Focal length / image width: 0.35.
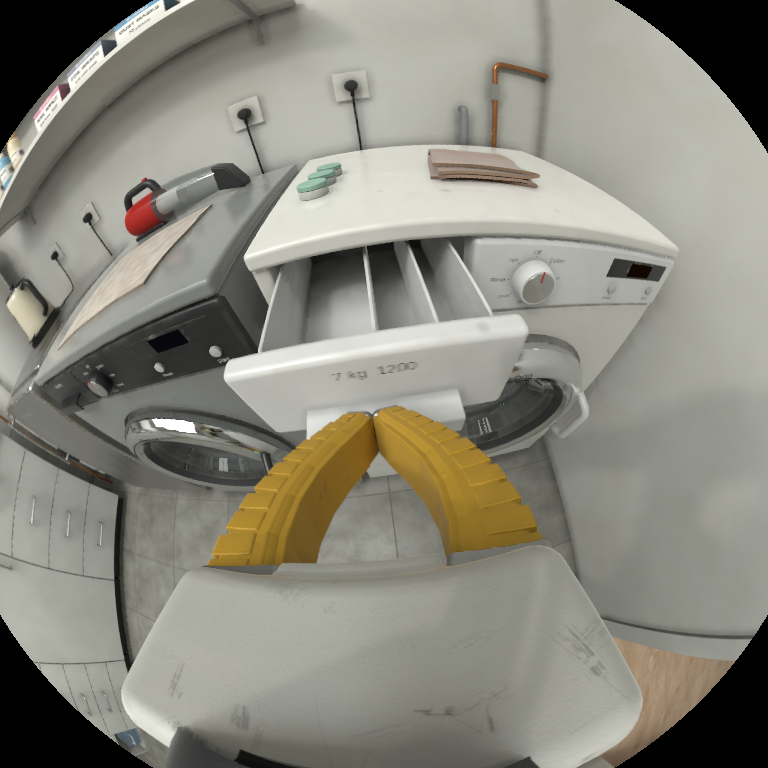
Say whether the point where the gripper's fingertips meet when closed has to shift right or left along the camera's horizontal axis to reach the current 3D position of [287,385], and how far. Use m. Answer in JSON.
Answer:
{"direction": "left", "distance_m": 0.061}

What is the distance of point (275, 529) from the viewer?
7.0 cm

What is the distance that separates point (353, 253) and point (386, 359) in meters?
0.281

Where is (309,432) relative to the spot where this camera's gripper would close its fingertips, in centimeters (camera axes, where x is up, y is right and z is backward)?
(-0.8, -5.2, -3.2)

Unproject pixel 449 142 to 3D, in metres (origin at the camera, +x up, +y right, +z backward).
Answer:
(0.659, 0.179, -0.513)

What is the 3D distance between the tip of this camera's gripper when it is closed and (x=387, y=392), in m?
0.040

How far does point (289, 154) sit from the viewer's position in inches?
19.75

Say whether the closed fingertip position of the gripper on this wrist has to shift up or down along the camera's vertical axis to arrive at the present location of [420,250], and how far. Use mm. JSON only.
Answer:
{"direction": "up", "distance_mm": 227}

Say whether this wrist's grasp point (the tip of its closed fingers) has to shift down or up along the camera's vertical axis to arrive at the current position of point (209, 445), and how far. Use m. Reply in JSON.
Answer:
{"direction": "down", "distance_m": 0.077}

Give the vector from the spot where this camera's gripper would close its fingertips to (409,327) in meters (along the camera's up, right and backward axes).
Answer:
(0.064, 0.021, -0.001)

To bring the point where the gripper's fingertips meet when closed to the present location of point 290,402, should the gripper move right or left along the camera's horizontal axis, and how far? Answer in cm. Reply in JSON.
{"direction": "left", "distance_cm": 6.5}

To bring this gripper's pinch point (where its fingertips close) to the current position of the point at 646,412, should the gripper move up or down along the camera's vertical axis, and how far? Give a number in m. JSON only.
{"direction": "down", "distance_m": 0.035}

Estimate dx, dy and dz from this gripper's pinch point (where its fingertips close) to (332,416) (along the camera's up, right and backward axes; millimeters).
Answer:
(4, -34, -37)

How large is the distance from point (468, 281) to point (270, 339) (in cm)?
17.0

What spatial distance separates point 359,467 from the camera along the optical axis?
0.138 meters

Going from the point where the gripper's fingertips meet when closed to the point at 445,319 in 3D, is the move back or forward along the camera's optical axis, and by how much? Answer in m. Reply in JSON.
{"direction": "forward", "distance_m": 0.116}

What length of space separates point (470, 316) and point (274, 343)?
16.9cm

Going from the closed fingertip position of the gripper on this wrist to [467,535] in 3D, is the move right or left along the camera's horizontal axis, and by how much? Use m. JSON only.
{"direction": "right", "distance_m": 0.026}

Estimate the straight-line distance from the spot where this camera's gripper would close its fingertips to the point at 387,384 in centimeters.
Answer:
3.8

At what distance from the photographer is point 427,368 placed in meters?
0.178
